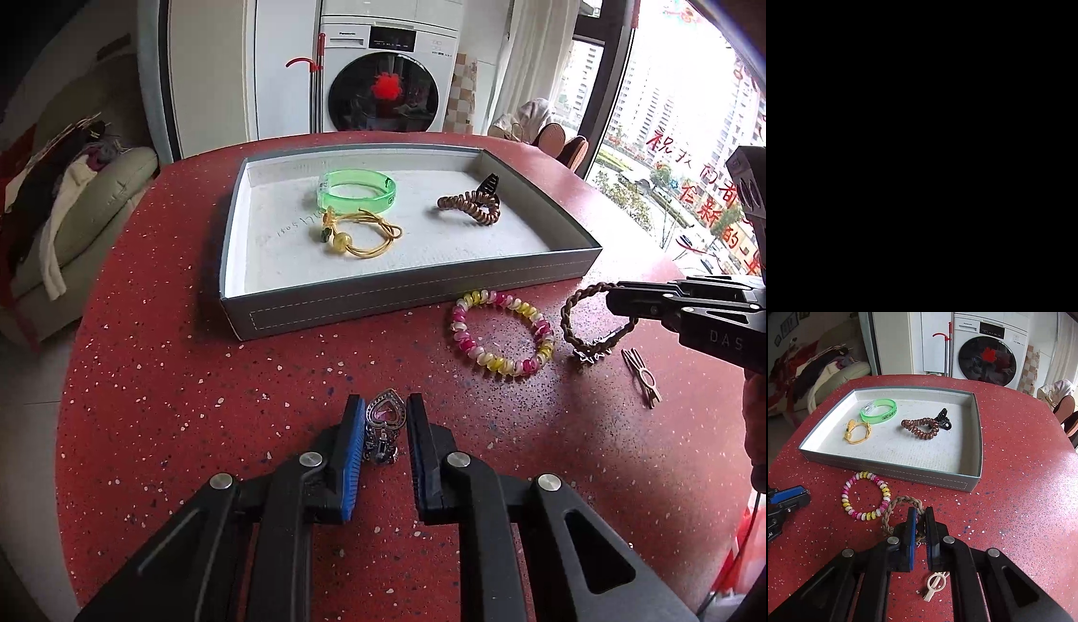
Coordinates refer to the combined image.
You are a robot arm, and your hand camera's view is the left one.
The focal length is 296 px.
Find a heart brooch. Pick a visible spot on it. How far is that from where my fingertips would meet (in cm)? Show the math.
Where the fingertips would meet: at (385, 404), depth ≈ 13.1 cm
Heart brooch: at (383, 426), depth ≈ 11.4 cm
Forward = object depth − fingertip depth = 11.4 − 13.1 = -1.7 cm
Right of the fingertips ≈ -0.1 cm
Down from the fingertips ≈ 0.5 cm
Straight-line distance = √(forward² + right² + down²) = √((-1.7)² + (-0.1)² + 0.5²) = 1.8 cm
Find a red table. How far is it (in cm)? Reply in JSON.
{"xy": [192, 383], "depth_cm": 13.8}
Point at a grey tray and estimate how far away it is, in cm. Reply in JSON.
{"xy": [407, 296], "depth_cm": 17.1}
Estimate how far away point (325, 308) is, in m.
0.16
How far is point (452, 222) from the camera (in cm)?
24.5
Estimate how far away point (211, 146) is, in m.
0.75
